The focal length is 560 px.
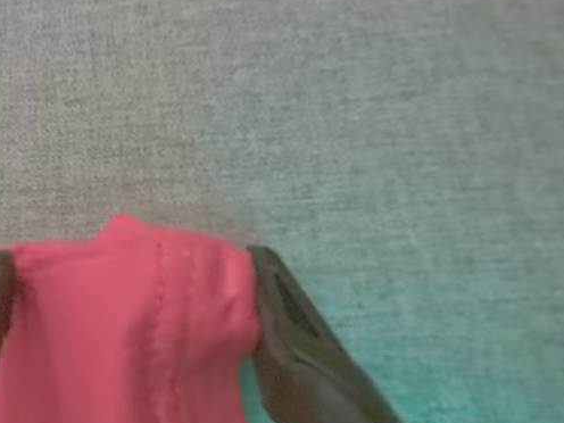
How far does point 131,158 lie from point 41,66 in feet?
0.10

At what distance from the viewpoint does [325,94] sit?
0.12 m

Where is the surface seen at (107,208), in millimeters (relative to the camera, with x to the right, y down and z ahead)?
(-33, -1, 106)

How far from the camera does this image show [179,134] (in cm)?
11.3

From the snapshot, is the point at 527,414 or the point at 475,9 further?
the point at 475,9

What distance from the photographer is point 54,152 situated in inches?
4.29

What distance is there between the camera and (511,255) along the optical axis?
0.362 feet

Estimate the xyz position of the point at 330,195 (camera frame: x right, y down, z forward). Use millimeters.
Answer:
(8, -3, 111)

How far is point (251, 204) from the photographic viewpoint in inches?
4.29

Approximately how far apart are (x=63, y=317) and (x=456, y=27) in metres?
0.10

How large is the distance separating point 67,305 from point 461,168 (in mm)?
76

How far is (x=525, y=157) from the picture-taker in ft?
0.38

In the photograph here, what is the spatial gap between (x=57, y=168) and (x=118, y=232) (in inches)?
0.80

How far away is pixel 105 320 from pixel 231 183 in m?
0.04

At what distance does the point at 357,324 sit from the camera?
0.10m

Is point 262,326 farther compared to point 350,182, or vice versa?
point 350,182

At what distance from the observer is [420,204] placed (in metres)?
0.11

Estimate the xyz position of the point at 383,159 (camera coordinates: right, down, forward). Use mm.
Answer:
(18, -10, 114)

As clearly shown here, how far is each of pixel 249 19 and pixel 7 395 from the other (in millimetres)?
91

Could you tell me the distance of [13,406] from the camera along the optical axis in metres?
0.09

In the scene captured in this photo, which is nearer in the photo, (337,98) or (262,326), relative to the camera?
(262,326)
